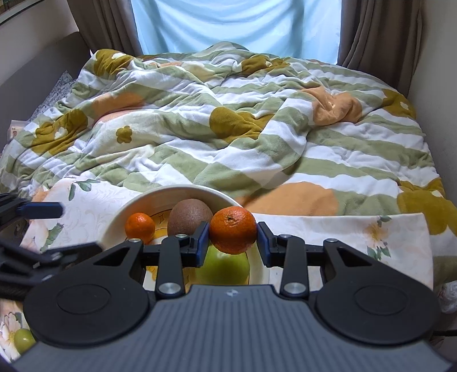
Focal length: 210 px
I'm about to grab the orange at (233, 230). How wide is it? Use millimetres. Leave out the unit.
28
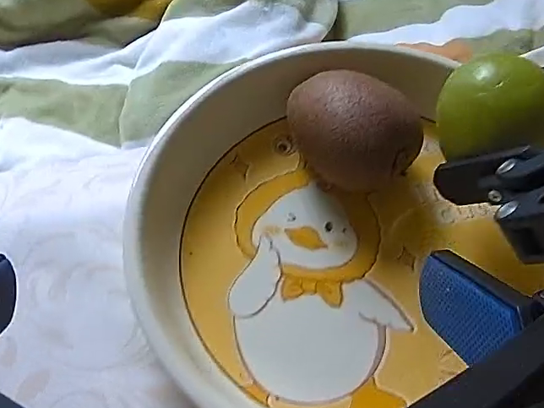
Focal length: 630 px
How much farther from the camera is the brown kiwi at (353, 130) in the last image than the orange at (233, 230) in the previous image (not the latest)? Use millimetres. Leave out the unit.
135
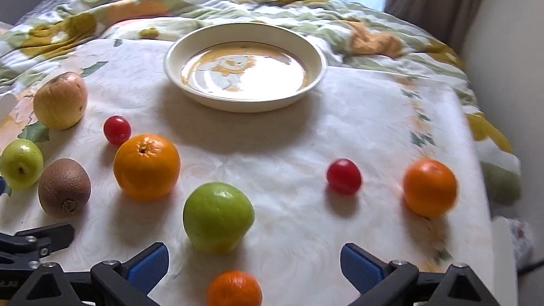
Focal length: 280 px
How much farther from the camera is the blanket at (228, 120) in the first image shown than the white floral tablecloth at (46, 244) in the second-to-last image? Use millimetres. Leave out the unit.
314
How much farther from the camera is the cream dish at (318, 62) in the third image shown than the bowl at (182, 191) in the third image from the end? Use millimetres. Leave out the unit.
73
